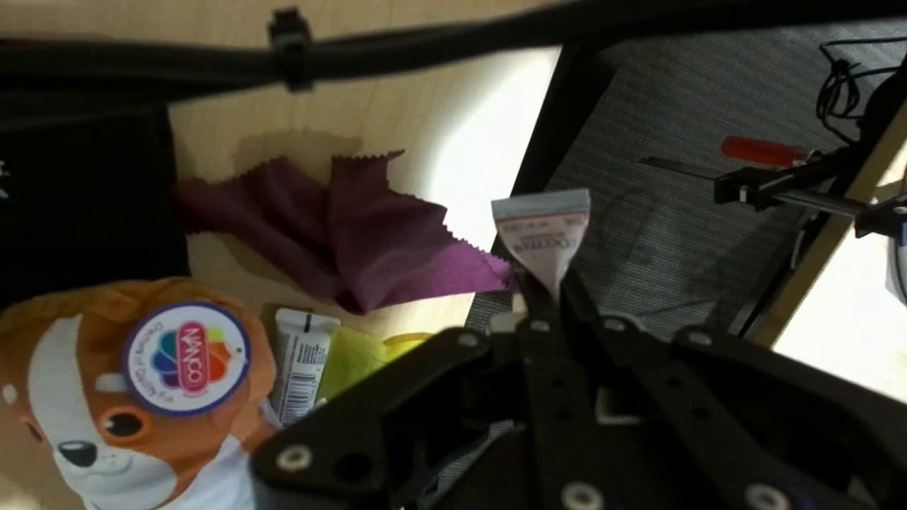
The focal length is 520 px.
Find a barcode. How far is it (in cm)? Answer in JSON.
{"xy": [302, 365], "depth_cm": 25.7}
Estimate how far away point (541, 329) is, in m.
0.127
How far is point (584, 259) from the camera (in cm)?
119.8
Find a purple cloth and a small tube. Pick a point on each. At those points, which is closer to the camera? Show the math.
Purple cloth: pixel (382, 248), depth ≈ 24.4 cm
Small tube: pixel (543, 234), depth ≈ 15.1 cm
Depths: 15.1 < 24.4
Answer: small tube
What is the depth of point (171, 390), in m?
0.191
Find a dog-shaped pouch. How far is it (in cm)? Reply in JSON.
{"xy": [141, 453], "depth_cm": 19.1}
